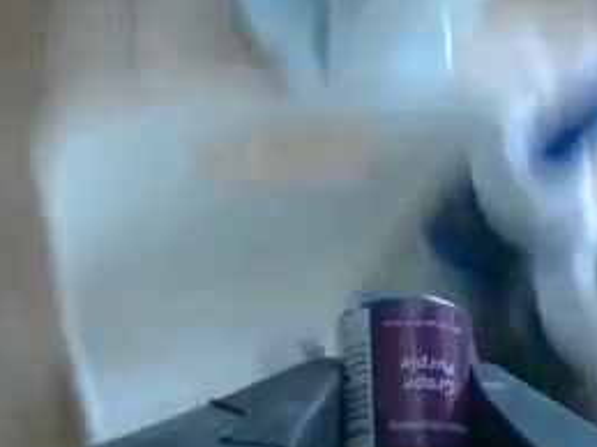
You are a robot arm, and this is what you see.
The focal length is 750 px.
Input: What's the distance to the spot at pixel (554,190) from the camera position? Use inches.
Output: 7.3 inches
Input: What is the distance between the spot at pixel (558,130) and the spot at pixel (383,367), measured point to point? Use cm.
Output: 12.3 centimeters
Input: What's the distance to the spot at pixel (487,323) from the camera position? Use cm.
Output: 19.4 centimeters
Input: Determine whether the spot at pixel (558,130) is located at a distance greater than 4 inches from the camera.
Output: yes
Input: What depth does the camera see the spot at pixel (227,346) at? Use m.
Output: 0.243 meters
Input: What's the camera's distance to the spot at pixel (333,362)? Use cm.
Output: 10.4 centimeters
